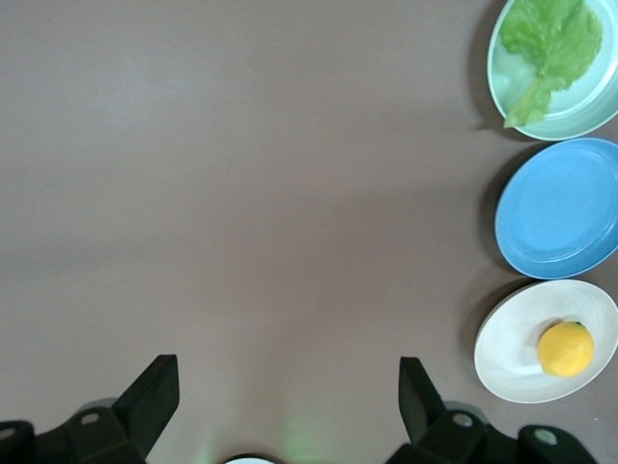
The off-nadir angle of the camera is 20 degrees.
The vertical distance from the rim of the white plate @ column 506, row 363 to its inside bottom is 14 millimeters.
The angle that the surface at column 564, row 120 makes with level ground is 22 degrees.
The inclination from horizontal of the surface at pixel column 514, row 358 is 1 degree.
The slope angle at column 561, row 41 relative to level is 1 degree.
